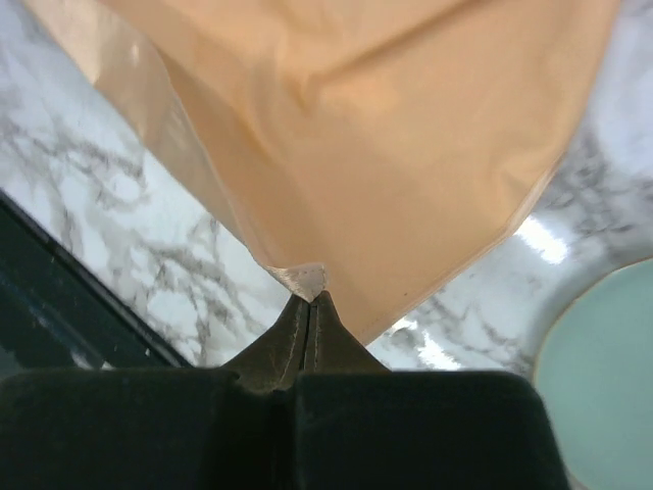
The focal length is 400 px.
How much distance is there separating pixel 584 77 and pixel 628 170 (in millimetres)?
72

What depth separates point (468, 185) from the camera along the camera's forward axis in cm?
29.7

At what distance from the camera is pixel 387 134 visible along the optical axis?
30.7 cm

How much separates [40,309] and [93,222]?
119 millimetres

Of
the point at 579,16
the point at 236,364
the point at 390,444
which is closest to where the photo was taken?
the point at 390,444

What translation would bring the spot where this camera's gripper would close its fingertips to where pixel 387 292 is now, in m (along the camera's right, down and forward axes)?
(0.051, 0.016, 0.162)

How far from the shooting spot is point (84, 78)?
368 mm

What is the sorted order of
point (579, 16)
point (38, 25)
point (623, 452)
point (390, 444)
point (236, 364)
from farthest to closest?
point (38, 25) → point (623, 452) → point (579, 16) → point (236, 364) → point (390, 444)

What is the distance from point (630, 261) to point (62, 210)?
0.49 meters

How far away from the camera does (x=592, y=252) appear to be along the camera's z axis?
290mm

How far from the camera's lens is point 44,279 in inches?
16.13

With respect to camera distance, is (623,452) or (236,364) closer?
(236,364)

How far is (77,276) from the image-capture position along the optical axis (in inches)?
15.75

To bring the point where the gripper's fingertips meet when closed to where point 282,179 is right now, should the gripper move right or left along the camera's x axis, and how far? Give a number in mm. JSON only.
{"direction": "left", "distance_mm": 31}

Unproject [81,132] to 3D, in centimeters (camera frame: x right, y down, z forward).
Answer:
(-23.6, -10.9, 37.6)

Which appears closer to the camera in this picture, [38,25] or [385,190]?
[385,190]

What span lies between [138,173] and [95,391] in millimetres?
378

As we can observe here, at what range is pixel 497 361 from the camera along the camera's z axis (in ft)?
1.03

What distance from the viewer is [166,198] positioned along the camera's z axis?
364mm

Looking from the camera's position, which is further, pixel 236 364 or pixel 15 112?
pixel 15 112

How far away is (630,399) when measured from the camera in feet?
0.95

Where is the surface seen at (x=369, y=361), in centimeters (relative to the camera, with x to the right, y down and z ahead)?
(0.8, 2.3, 8.1)

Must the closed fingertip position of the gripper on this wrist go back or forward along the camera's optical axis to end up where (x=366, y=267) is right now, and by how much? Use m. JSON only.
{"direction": "forward", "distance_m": 0.164}

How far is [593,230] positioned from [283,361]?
0.29 m

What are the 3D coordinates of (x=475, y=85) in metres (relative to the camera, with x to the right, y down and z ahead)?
(0.107, -0.118, 0.291)

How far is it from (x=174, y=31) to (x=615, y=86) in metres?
0.33

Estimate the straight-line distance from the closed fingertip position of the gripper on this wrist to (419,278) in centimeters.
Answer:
17.5
